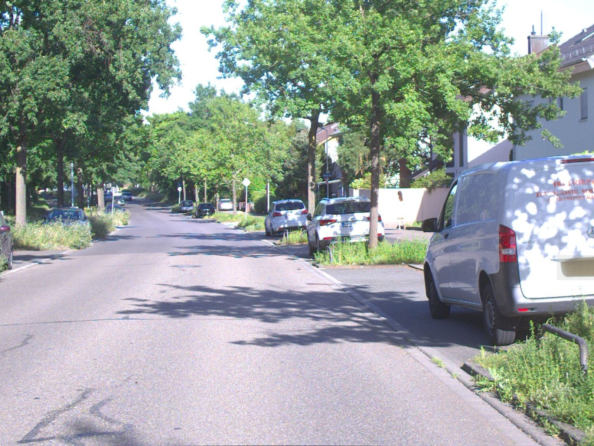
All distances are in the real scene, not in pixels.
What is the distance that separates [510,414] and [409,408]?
738mm

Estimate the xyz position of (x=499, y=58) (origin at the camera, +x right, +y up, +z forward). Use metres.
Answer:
(4.42, 3.57, 27.85)

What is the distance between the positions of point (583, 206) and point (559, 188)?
30cm

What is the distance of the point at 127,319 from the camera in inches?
647

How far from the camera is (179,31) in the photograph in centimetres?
4714

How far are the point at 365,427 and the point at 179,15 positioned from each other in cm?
3993

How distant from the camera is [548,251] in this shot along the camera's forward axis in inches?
491

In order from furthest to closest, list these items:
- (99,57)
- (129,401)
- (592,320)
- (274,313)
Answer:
1. (99,57)
2. (274,313)
3. (592,320)
4. (129,401)

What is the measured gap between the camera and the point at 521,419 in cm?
896

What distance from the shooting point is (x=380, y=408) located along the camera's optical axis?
940cm

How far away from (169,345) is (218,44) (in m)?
32.6

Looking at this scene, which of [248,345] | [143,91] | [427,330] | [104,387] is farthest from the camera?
[143,91]

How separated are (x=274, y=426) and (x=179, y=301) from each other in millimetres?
10819

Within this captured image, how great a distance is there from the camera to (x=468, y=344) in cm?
1365

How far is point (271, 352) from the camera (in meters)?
12.9

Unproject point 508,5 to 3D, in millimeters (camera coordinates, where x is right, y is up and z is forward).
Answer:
(4896, 5009, 29558)

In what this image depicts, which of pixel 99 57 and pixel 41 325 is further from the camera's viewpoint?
pixel 99 57

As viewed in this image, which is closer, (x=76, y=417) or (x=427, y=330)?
(x=76, y=417)

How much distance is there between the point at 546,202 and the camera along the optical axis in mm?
12549

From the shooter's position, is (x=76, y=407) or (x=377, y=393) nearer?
(x=76, y=407)

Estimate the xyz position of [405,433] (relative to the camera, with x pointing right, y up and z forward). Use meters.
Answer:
(0.73, -1.41, 8.58)

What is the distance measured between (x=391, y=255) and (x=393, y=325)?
43.6 feet

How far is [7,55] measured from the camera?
42.7 metres
